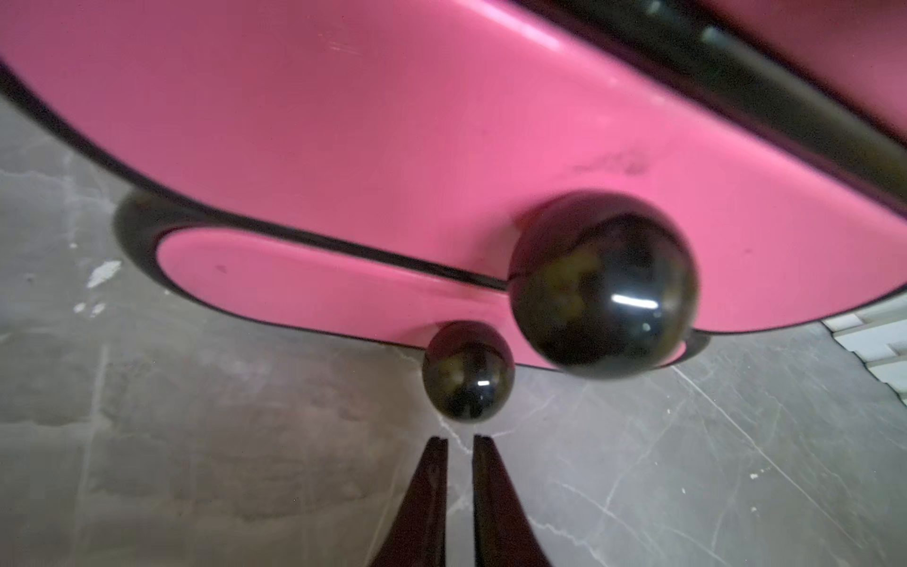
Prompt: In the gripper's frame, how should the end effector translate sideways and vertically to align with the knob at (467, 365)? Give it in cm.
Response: 0.4 centimeters right, 2.3 centimeters up.

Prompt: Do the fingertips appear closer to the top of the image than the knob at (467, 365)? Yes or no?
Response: No.

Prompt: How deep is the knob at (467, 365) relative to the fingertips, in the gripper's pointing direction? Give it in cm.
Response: 1.1 centimeters.

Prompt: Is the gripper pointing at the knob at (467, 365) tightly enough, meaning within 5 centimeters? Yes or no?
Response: Yes.

